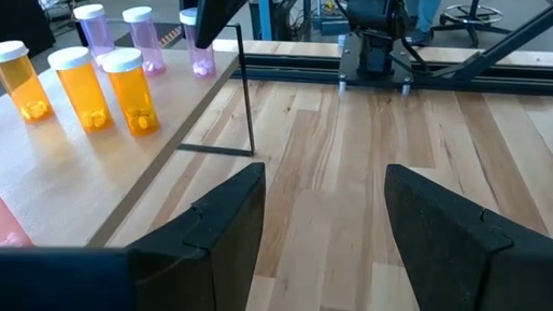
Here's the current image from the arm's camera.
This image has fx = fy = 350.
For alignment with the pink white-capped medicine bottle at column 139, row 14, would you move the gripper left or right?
Left
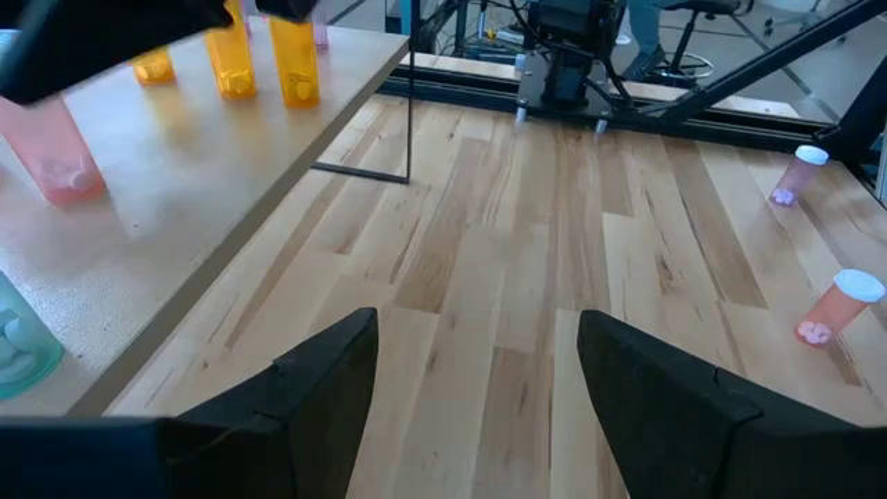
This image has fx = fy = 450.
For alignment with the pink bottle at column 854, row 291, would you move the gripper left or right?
Right
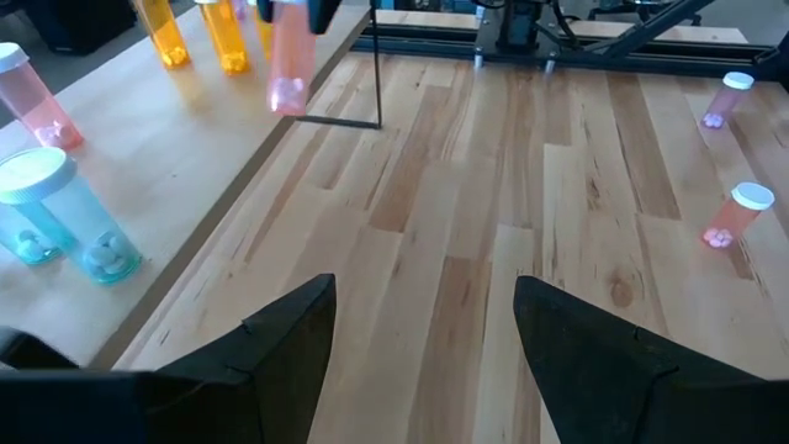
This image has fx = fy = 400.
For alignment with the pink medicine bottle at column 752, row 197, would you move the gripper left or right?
Right
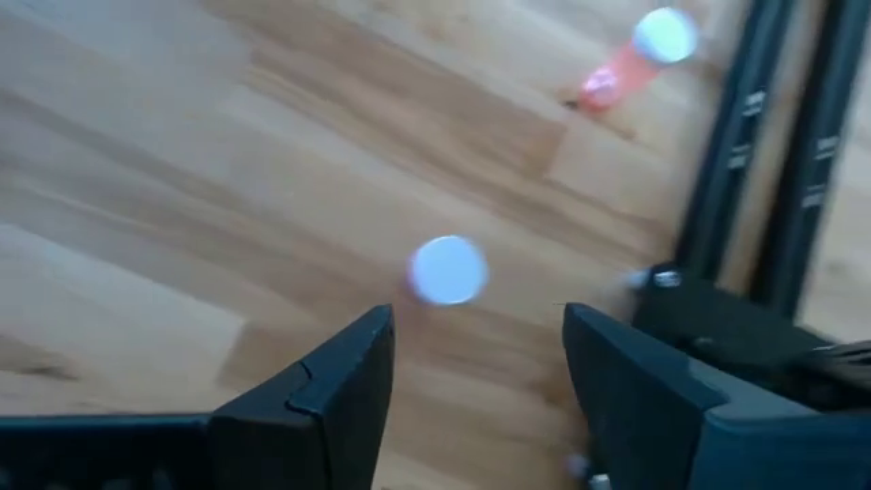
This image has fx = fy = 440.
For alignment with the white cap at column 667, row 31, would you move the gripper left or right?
Right
